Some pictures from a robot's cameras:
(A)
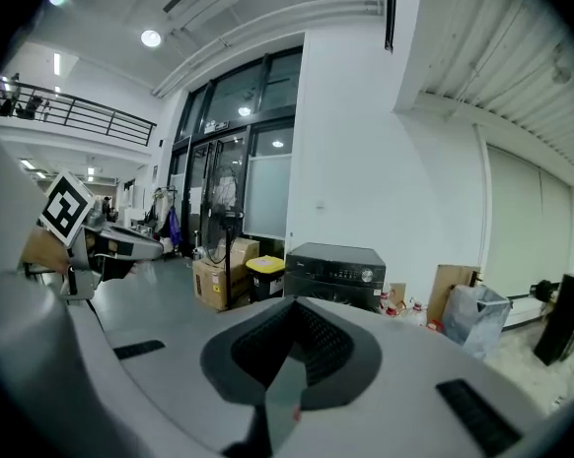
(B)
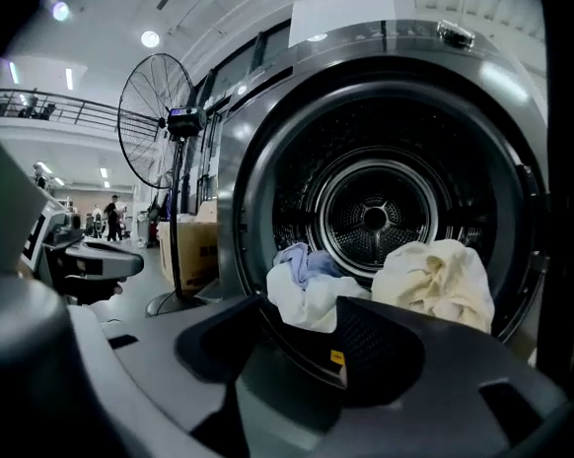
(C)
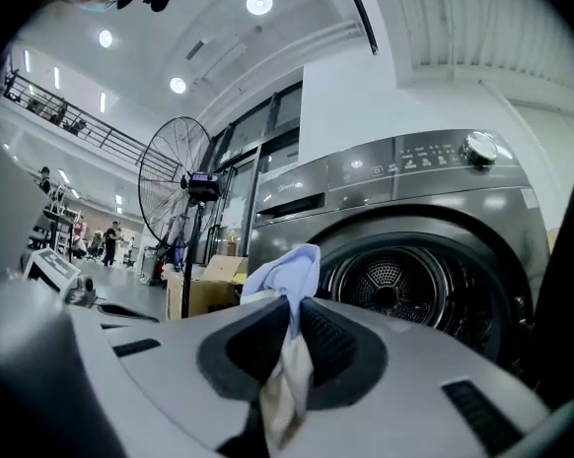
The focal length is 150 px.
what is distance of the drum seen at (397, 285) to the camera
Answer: 51 cm
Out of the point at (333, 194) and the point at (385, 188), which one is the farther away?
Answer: the point at (333, 194)
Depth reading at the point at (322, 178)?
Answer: 28 cm
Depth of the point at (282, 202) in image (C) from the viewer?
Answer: 33 cm
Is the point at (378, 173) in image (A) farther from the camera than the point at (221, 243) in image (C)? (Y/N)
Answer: N
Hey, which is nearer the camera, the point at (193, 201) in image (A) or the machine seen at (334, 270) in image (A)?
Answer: the machine seen at (334, 270) in image (A)
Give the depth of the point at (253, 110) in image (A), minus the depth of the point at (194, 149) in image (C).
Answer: -202 cm
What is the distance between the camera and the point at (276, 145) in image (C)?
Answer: 234 cm
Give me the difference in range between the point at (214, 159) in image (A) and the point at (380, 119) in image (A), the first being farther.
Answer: 135 cm
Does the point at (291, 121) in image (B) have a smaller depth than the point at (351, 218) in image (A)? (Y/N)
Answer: Y
